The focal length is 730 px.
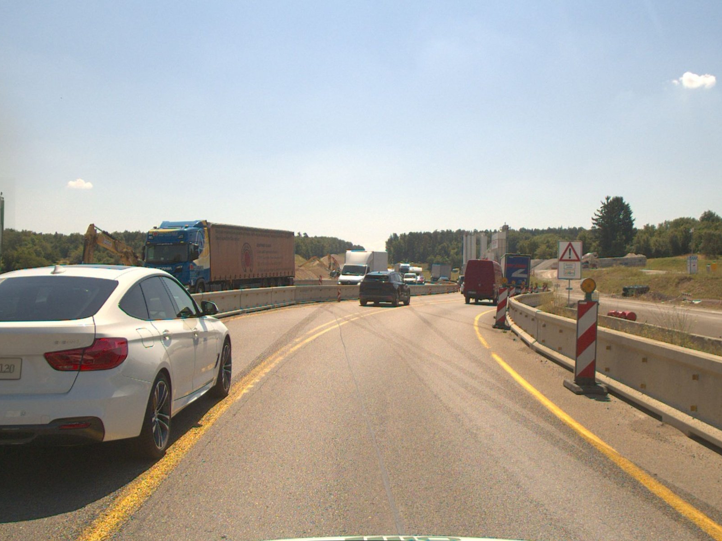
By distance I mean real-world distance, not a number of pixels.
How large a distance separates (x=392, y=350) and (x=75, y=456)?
35.0ft

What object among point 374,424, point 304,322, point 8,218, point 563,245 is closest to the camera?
point 374,424

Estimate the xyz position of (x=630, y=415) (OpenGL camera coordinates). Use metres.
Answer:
(3.06, -1.57, -8.26)

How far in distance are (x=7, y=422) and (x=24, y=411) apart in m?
0.10

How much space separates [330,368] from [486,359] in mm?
3222

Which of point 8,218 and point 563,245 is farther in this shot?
point 563,245

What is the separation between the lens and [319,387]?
977cm

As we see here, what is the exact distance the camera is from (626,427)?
25.0 ft

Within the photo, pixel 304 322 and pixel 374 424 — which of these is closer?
pixel 374 424

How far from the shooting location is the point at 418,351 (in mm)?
14550

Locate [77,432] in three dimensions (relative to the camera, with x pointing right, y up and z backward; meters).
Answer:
(-1.66, -0.91, -4.29)

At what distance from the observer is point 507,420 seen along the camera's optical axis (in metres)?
7.81

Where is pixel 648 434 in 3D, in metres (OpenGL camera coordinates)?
(2.89, -1.57, -7.32)

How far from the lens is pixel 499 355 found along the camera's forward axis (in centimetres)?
1432

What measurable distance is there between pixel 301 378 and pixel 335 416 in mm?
2602

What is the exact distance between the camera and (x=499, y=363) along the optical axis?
43.0ft

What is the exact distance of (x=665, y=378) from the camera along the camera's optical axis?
877 centimetres

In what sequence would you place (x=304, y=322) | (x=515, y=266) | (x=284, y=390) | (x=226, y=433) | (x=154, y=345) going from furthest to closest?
(x=515, y=266), (x=304, y=322), (x=284, y=390), (x=226, y=433), (x=154, y=345)

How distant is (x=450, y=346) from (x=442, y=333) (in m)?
3.53

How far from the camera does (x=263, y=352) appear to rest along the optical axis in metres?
13.7

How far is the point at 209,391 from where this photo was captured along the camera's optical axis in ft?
25.3

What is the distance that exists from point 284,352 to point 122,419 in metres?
8.96

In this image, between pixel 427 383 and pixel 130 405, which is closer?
pixel 130 405
